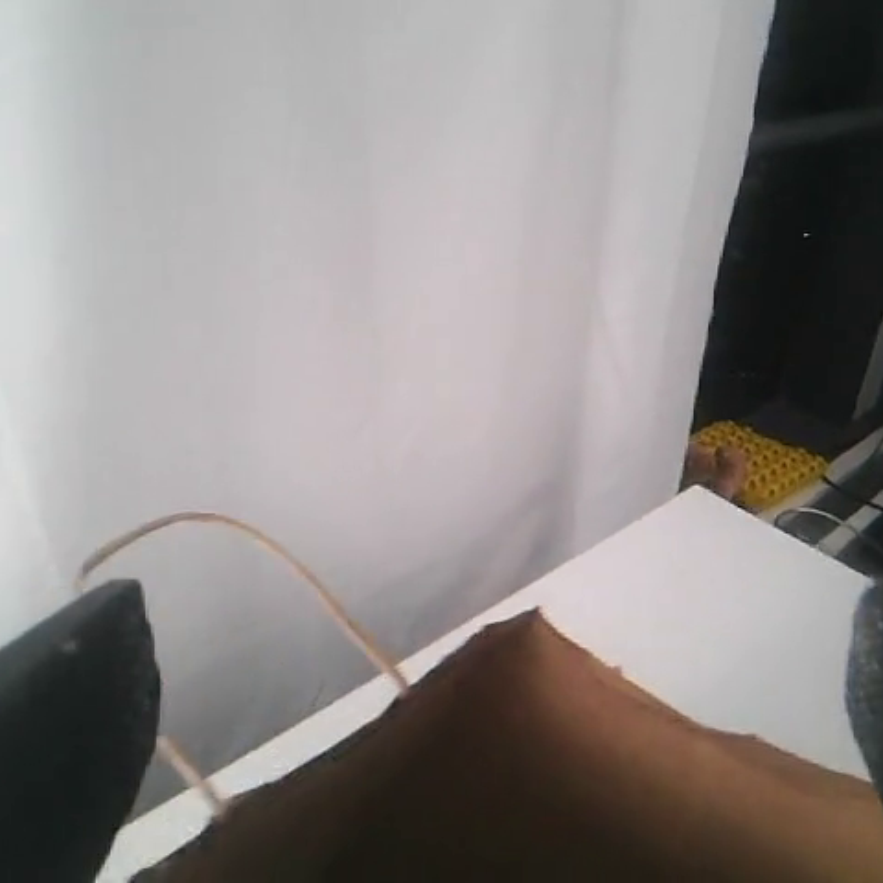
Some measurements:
Is the bag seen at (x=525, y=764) still farther away than 40 cm along the line the tool tip is pointing? Return a boolean.
Answer:
False
Do I correct left or right to get aligned with the bag?
Answer:
right
